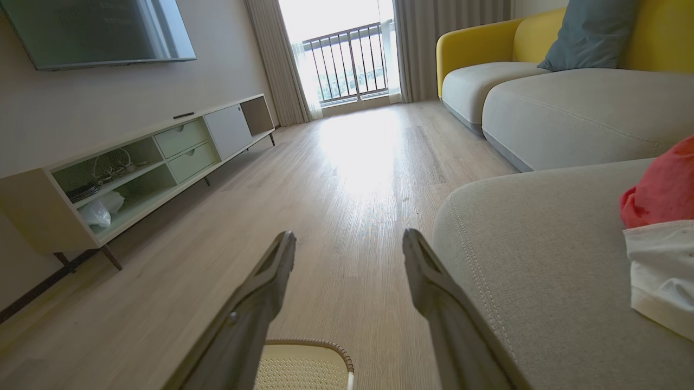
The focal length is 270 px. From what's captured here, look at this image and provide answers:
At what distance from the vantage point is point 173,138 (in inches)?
58.91

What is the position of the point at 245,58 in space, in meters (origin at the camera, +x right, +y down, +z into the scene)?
(-1.144, -1.533, 3.027)

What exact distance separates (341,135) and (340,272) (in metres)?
1.82

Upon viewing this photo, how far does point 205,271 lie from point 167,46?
1756 millimetres

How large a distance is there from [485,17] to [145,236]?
3735 millimetres

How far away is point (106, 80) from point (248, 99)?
3.220 feet

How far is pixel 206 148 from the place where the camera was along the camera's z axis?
5.742 ft

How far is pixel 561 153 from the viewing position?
789 mm

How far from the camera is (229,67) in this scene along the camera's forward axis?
271.0cm

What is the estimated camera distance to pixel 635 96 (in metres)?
0.70

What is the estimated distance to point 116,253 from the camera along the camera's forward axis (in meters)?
1.32

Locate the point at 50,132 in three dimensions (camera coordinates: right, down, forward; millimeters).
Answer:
(-1405, -293, 1217)

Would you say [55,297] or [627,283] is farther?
[55,297]

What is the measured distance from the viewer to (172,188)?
1.47 metres

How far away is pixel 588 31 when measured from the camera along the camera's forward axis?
3.941ft

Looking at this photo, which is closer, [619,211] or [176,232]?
[619,211]

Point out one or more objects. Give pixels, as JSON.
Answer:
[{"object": "clothing", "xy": [659, 190]}]

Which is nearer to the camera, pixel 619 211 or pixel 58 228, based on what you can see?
pixel 619 211
